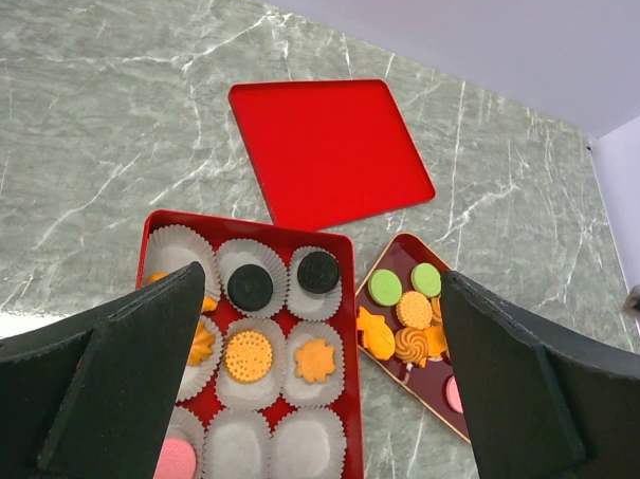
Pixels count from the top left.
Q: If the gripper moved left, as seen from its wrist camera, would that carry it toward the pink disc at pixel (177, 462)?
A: yes
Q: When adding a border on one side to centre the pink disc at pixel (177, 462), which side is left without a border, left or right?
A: right
